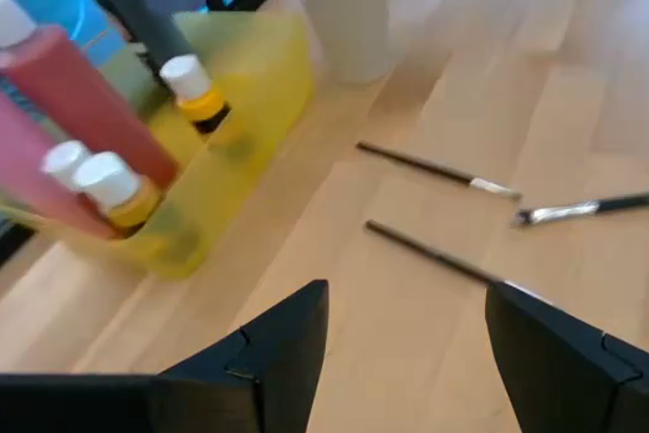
Tell me which is closer to the gripper's fingertips, the yellow bottle at pixel (204, 106) or the yellow tray at pixel (250, 45).
[a] the yellow tray
[b] the yellow bottle
b
Image-space vertical direction needed to move the cap at pixel (105, 178) onto the yellow bottle at pixel (204, 106): up or down?
[a] up
[b] down
a
Would going 280 mm forward take the gripper's fingertips beyond the cap at pixel (105, 178)?
[a] No
[b] Yes
b
In the camera view, which horizontal direction from the gripper is the cap at pixel (105, 178) in?
[a] right
[b] left
b
